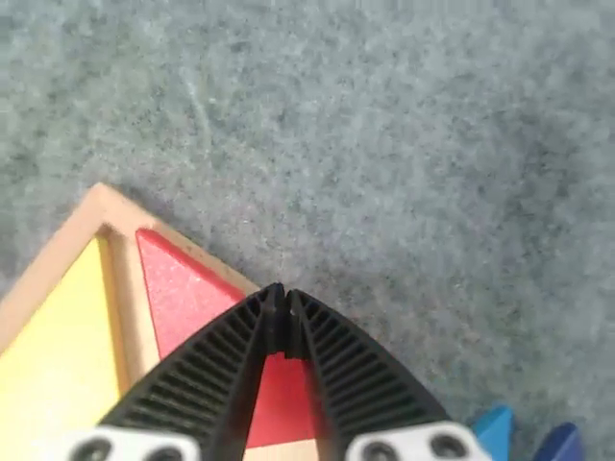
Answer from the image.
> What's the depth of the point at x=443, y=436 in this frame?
The point at x=443, y=436 sits 7.5 cm from the camera.
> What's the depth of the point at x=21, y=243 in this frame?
The point at x=21, y=243 sits 14.3 cm from the camera.
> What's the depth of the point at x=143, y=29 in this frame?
The point at x=143, y=29 sits 14.9 cm from the camera.
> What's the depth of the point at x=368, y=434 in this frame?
The point at x=368, y=434 sits 7.7 cm from the camera.
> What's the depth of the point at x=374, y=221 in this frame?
The point at x=374, y=221 sits 14.7 cm from the camera.
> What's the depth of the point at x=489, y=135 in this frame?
The point at x=489, y=135 sits 15.2 cm from the camera.
